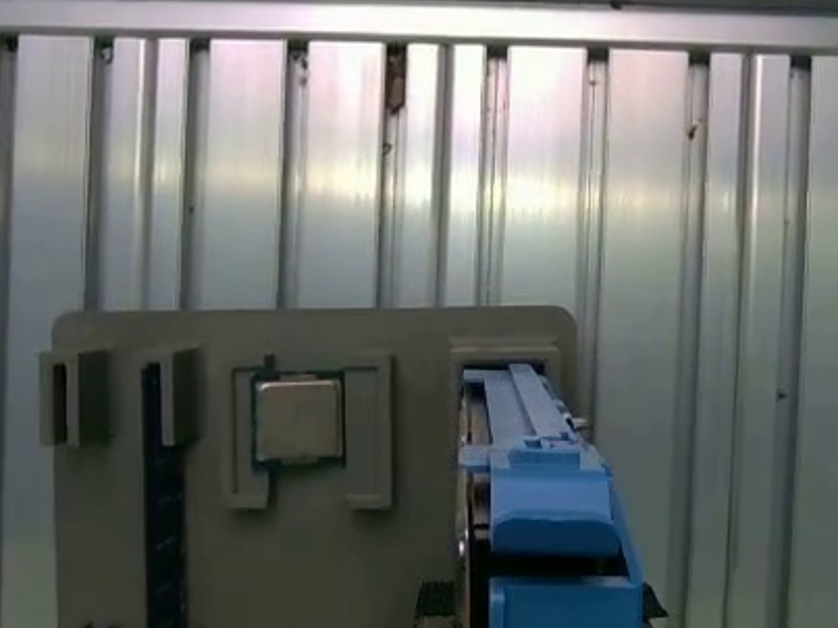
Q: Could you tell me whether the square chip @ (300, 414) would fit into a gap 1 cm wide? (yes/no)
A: no
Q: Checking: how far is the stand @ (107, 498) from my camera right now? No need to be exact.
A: Its depth is about 33 cm.
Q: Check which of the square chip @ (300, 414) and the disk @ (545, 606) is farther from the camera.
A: It's the square chip.
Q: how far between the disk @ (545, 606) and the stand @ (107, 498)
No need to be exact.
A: I'd say 26 cm.
